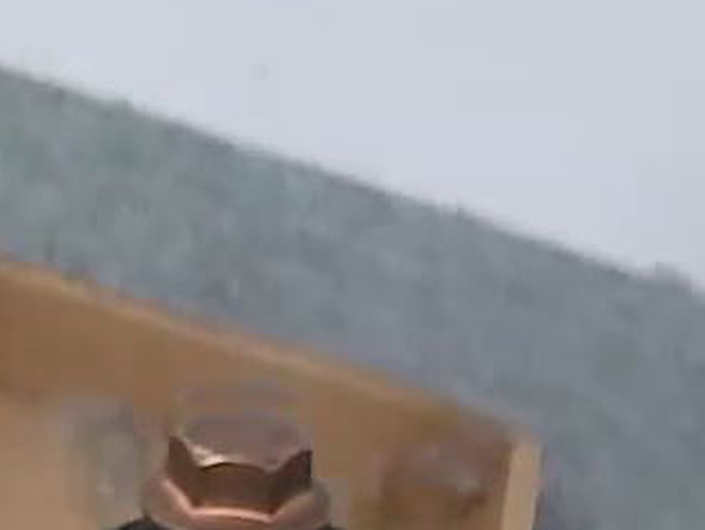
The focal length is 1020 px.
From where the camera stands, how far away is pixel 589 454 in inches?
12.22

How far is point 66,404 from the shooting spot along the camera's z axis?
27.2cm

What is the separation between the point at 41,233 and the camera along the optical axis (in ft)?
1.080

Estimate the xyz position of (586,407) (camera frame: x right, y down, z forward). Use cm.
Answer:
(7.3, 4.5, 32.4)

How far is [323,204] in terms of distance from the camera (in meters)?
0.371

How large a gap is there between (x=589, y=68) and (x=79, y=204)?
0.567 feet

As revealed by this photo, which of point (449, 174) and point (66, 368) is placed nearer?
point (66, 368)

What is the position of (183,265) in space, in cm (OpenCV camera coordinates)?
(-5.6, 0.0, 33.3)

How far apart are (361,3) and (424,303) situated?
100 millimetres

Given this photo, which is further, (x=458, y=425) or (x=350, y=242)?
(x=350, y=242)

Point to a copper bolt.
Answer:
(235, 472)

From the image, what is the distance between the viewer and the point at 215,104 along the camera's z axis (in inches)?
14.93

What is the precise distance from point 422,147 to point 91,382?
0.518 feet

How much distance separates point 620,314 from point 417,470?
13.3 cm

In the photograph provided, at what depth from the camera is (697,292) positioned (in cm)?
37.6

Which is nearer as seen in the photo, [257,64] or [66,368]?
[66,368]

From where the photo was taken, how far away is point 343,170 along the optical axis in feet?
1.255

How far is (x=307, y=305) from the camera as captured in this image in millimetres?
332
